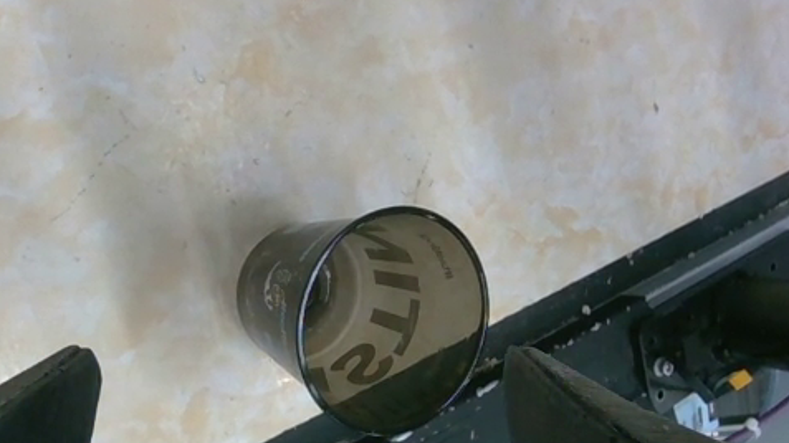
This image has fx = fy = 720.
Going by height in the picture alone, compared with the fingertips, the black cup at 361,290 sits higher.
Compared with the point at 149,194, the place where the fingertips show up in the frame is lower.
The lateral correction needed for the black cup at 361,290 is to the right.
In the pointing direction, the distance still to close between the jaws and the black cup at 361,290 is 13.9 cm.
